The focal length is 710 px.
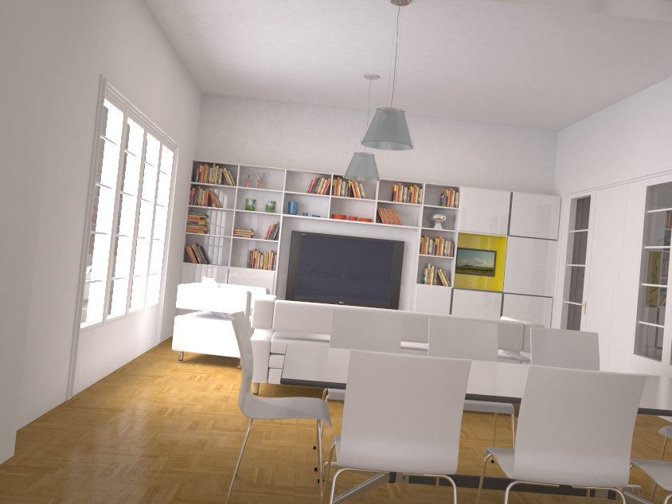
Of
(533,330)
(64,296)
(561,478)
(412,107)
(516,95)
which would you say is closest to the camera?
(561,478)

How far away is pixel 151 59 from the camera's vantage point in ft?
23.1

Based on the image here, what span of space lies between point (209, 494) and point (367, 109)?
7564 millimetres

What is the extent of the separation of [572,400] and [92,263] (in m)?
4.36

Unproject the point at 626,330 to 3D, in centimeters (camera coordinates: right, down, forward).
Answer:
(324, 88, 787)

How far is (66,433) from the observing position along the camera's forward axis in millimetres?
4548

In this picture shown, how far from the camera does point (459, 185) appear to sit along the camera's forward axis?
1055cm

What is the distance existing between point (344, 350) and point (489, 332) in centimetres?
113

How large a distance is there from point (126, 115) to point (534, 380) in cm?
478

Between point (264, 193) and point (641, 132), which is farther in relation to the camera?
point (264, 193)

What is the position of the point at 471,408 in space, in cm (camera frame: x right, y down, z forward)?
(82, 94, 428)

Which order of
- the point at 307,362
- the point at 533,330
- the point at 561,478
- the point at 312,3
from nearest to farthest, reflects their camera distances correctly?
1. the point at 561,478
2. the point at 307,362
3. the point at 533,330
4. the point at 312,3

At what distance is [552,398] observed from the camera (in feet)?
9.11

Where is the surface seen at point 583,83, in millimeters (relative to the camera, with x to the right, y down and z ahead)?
(2794, -1907, 7900)

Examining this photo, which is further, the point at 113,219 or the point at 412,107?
the point at 412,107

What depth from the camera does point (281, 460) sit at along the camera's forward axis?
438 centimetres

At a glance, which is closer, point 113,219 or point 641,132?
point 113,219

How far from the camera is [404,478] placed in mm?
3741

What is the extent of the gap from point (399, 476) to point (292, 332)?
321cm

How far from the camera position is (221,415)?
213 inches

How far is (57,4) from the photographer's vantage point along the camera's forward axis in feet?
13.0

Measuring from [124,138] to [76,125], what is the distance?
131cm

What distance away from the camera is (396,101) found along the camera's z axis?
9.67 metres
